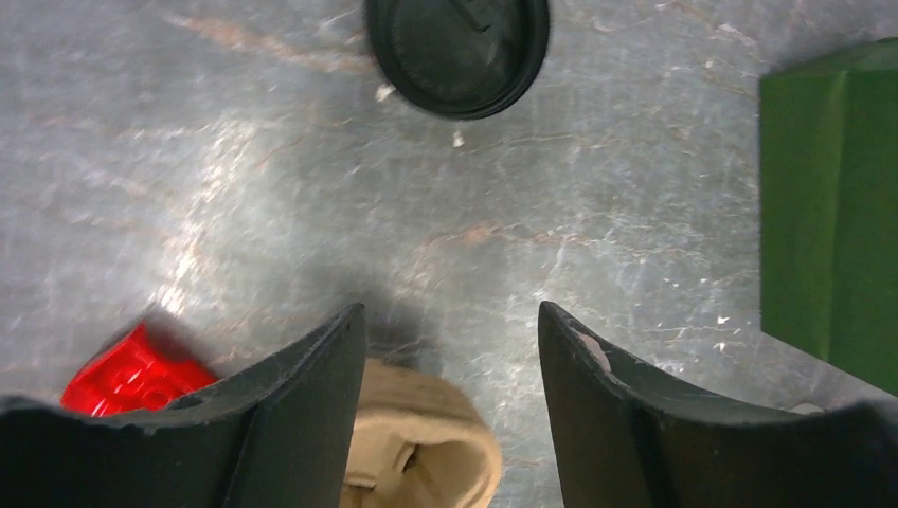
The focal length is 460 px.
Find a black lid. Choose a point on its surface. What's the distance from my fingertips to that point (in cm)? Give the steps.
Where the fingertips would meet: pixel (450, 312), depth ≈ 14.9 cm
Black lid: pixel (460, 48), depth ≈ 23.8 cm
Ahead = object depth - fingertip depth = 23.8 - 14.9 = 8.9 cm
Right of the fingertips ≈ 0.4 cm
Down from the fingertips ≈ -12.7 cm
Total distance = sqrt(ahead^2 + right^2 + down^2) = sqrt(8.9^2 + 0.4^2 + (-12.7)^2) = 15.5 cm
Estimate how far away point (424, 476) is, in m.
0.253
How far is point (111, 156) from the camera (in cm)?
20.9
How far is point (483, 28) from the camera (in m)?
0.238
